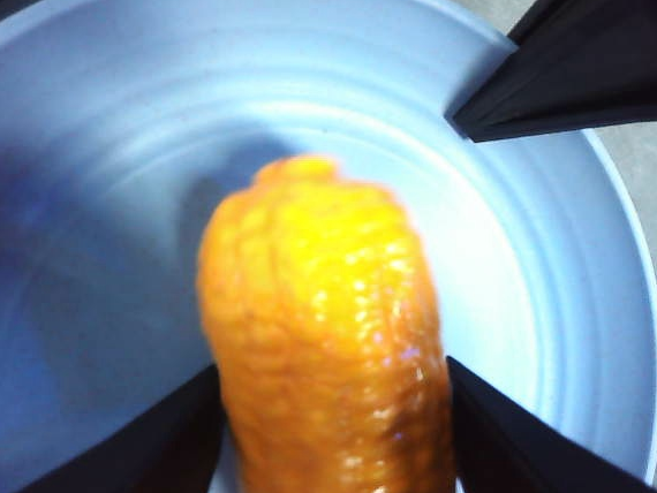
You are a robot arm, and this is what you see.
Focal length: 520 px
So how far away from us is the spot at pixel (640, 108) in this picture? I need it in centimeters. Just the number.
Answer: 12.1
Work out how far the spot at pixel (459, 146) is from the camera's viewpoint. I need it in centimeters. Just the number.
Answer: 16.7
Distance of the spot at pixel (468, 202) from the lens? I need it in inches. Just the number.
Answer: 6.8
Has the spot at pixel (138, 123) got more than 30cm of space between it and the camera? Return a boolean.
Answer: false
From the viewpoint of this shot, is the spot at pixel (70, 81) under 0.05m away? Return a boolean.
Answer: false
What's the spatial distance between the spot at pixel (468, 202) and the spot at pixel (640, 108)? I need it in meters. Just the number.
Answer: 0.060
